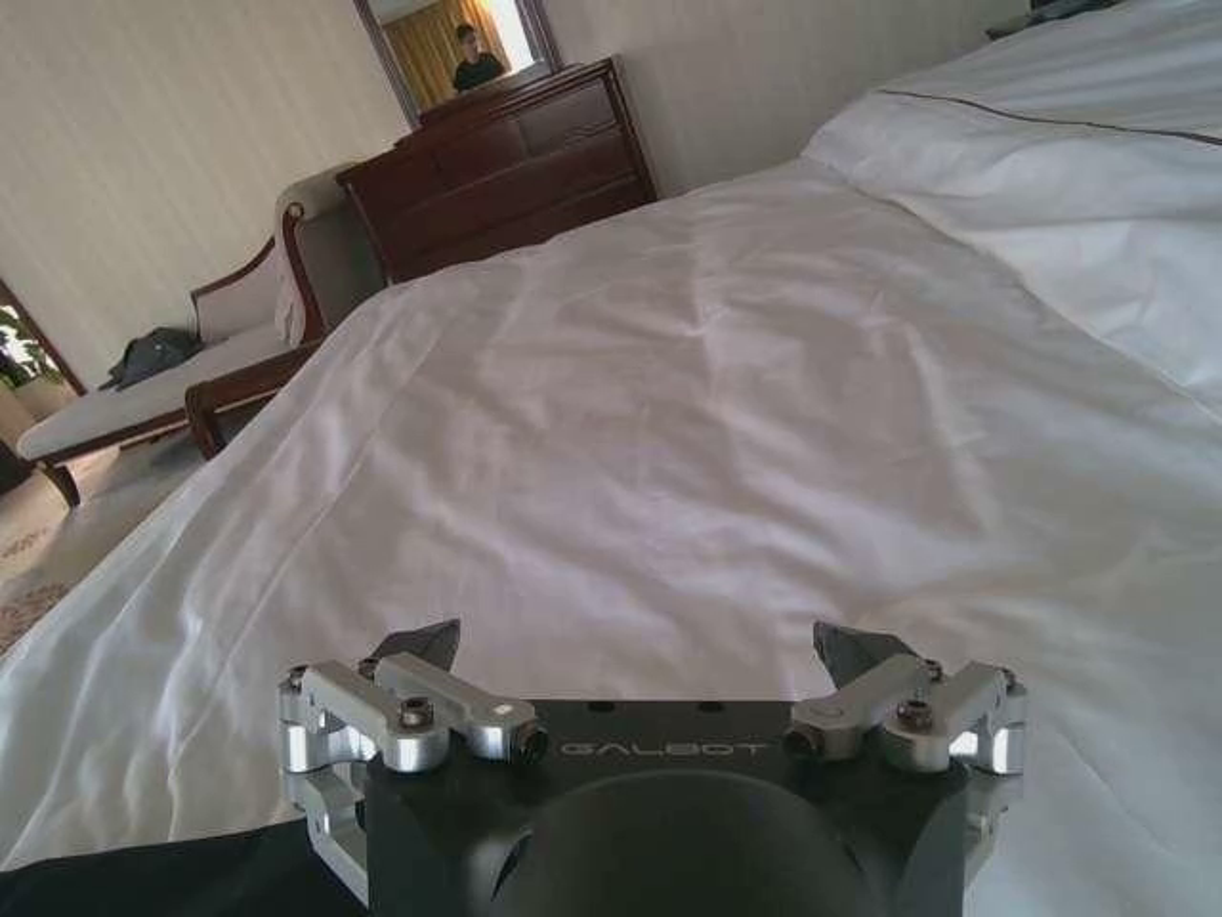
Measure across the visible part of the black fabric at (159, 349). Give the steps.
Real span ≈ 43.9 cm
Edge pixels: (109, 376), (191, 334)
Apparent span = √((191 - 109)² + (376 - 334)²) = 92 px
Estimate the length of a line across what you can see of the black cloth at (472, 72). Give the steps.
Real span ≈ 20.1 cm
Edge pixels: (453, 81), (497, 61)
Apparent span = √((497 - 453)² + (81 - 61)²) = 48 px
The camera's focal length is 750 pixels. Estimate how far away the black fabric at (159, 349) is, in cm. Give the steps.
Distance from the camera = focal length · real span / apparent span = 750 · 43.9 / 92 = 357.9 cm
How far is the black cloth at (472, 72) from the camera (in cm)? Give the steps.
Distance from the camera = focal length · real span / apparent span = 750 · 20.1 / 48 = 314.1 cm
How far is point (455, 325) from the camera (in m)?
1.125
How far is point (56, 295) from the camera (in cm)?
376.9
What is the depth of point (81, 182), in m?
3.469
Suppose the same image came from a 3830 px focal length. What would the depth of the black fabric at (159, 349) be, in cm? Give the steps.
Distance from the camera = focal length · real span / apparent span = 3830 · 43.9 / 92 = 1827.6 cm
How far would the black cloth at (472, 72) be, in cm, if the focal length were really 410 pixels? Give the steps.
Distance from the camera = focal length · real span / apparent span = 410 · 20.1 / 48 = 171.7 cm
